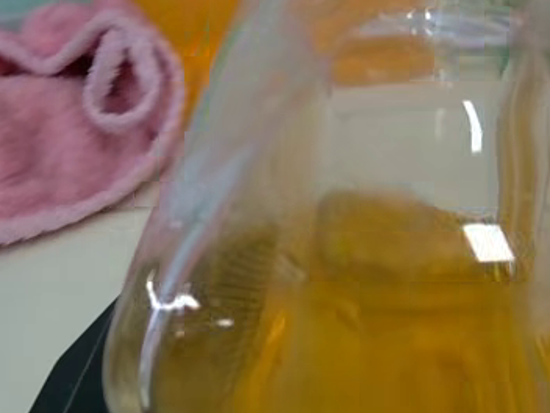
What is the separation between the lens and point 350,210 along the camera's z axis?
0.12 metres

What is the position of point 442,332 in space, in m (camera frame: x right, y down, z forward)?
(0.023, 0.017, 0.083)

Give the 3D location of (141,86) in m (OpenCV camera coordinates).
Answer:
(-0.055, -0.050, 0.262)

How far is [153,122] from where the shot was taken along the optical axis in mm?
259

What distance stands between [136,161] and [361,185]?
0.15 meters

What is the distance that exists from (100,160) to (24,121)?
0.04 meters

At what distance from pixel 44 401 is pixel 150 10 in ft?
0.74

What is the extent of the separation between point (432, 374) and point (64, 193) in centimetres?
19.9

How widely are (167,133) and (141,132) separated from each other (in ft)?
0.04

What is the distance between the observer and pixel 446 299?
9.2 centimetres

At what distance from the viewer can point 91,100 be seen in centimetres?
25.5

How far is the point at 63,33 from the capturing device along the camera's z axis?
0.28 metres

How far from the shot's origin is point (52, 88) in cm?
27.0

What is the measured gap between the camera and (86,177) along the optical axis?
25.1 cm

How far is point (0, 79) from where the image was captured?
0.27 m

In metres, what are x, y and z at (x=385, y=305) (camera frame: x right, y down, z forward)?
(0.017, 0.015, 0.094)

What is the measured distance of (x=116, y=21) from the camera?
262 millimetres
